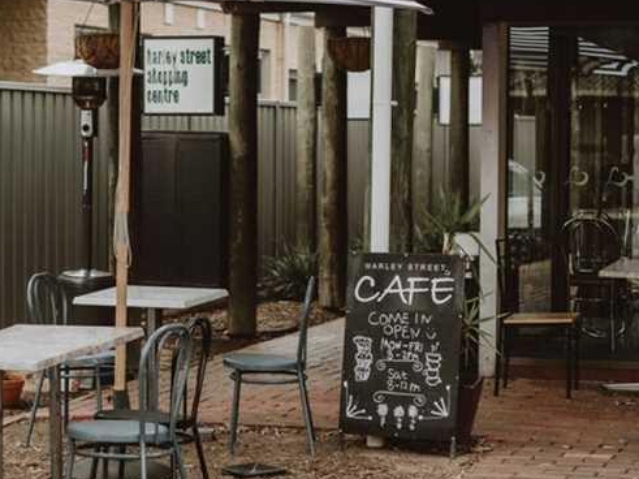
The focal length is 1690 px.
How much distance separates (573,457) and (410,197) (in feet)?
5.87

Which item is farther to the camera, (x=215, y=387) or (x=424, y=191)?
(x=424, y=191)

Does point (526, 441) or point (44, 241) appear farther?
point (44, 241)

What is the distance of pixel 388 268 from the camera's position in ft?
30.2

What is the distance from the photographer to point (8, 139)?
13531 mm

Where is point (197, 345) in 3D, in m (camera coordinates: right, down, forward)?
(-1.00, 0.87, 13.90)

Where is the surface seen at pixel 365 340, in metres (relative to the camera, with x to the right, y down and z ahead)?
(0.25, 0.55, 9.22)

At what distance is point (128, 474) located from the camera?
8352 millimetres

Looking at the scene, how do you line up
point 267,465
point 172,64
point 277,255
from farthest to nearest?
point 277,255, point 172,64, point 267,465

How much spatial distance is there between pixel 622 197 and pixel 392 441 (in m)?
3.46

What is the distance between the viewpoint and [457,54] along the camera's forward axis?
19.5 metres

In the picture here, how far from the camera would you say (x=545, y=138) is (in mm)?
12194

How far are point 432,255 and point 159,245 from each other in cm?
555

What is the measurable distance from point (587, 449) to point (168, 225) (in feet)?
19.2

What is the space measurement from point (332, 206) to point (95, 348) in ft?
29.8

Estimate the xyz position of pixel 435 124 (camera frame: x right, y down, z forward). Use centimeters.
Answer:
(163, -162, 2380)

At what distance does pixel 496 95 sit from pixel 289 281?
19.8 ft

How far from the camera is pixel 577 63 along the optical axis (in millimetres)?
12066

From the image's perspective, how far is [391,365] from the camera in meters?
9.14

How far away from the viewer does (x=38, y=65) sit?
20.2 meters

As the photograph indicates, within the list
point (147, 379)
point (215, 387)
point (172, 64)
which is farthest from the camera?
point (172, 64)

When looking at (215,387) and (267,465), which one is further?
(215,387)

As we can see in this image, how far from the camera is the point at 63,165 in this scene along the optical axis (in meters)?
14.4
